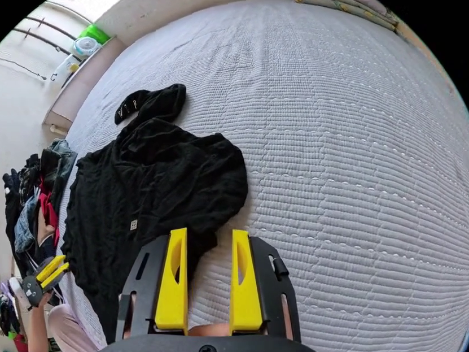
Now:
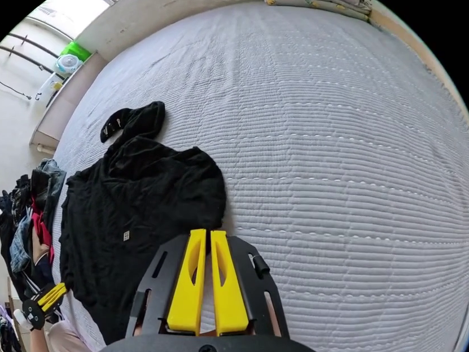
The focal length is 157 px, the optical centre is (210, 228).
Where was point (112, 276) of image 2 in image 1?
[114, 267]
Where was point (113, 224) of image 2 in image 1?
[121, 211]
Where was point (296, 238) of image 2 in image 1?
[324, 247]
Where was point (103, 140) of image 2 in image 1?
[117, 122]
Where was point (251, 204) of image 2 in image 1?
[278, 203]
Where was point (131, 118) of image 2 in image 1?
[148, 99]
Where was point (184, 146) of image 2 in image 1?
[205, 132]
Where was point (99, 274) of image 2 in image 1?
[101, 263]
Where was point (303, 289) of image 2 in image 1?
[325, 304]
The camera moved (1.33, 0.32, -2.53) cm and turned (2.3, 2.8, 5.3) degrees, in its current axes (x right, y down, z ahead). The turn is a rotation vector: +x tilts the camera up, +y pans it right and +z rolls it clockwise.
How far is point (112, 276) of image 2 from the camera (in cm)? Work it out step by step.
Same point in image 1: (114, 267)
Lens distortion: too large to triangulate
Depth by eye ≈ 26.9 cm
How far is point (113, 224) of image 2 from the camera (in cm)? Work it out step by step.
Same point in image 1: (121, 211)
Lens distortion: too large to triangulate
Depth by eye ≈ 28.5 cm
